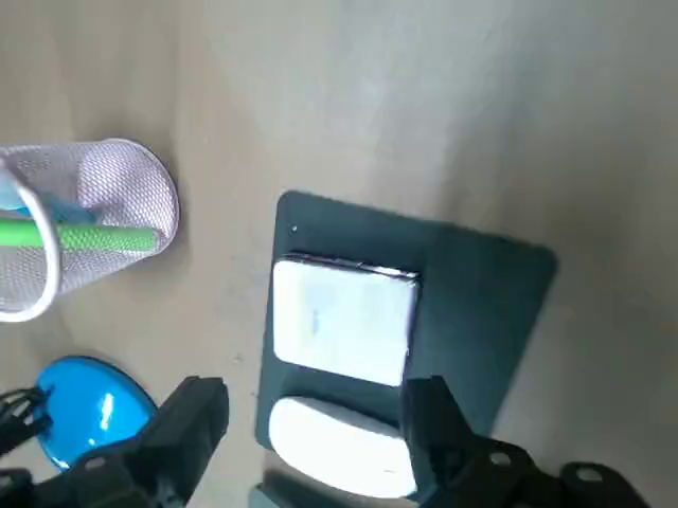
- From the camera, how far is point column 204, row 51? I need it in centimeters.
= 23.4
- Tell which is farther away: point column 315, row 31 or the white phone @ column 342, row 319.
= white phone @ column 342, row 319
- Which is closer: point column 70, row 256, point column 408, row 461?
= point column 70, row 256
